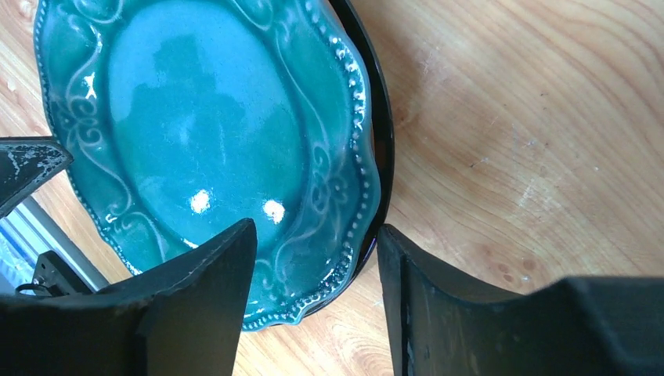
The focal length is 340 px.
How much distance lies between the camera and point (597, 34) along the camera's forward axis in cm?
11.9

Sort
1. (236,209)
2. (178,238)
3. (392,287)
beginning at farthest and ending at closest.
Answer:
(178,238), (236,209), (392,287)

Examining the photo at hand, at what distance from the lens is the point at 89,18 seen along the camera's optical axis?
172 millimetres

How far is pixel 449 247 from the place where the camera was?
0.165m

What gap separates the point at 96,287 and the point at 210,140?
243 mm

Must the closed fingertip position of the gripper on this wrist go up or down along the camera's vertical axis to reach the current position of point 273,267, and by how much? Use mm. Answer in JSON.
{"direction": "down", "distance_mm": 25}

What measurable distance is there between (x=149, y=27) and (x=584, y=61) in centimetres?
19.4

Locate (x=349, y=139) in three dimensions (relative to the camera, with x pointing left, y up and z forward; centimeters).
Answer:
(-0.8, 1.8, 12.8)

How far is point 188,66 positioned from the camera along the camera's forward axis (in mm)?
170

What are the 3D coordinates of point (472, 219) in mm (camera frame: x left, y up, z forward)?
(-67, -16, 157)

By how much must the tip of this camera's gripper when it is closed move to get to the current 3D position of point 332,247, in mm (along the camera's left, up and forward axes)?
(-8, -9, 0)

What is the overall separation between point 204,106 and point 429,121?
0.372 feet

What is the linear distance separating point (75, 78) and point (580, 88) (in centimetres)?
24.8

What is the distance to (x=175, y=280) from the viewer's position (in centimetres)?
8.0

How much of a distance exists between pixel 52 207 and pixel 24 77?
116mm

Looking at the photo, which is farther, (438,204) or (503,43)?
(438,204)

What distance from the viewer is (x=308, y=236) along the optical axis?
160 millimetres

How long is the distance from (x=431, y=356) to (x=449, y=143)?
103mm

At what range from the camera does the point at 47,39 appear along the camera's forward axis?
177 mm

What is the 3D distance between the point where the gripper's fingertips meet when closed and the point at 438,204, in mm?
61

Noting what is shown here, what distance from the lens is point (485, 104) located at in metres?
0.140

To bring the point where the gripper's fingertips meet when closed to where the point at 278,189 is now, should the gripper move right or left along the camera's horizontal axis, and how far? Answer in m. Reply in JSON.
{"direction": "left", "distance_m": 0.020}

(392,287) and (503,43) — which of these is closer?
(392,287)

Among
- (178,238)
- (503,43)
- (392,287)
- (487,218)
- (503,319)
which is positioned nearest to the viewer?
(503,319)

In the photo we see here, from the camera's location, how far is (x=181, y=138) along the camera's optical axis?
18.8 cm

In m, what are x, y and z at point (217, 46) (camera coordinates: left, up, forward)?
(0.053, 0.067, 0.160)

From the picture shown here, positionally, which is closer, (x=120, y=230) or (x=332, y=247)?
(x=332, y=247)
